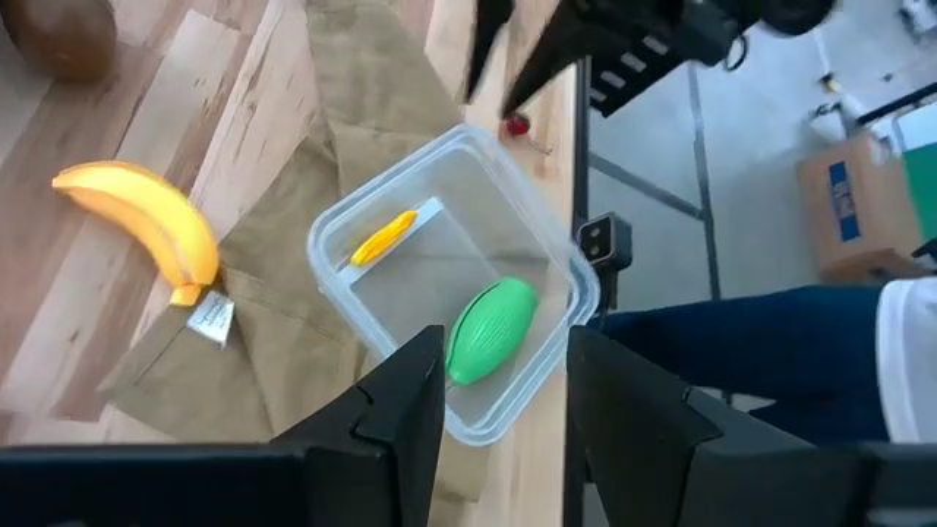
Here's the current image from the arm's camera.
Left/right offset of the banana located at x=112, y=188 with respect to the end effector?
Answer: left 20.9 cm
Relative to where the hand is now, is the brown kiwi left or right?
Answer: left
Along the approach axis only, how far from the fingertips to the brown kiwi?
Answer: 19.0 cm
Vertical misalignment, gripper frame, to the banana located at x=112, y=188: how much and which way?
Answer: up 0.8 cm
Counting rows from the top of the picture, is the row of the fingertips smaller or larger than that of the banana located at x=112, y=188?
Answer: larger
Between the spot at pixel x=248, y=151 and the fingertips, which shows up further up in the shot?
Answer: the spot at pixel x=248, y=151
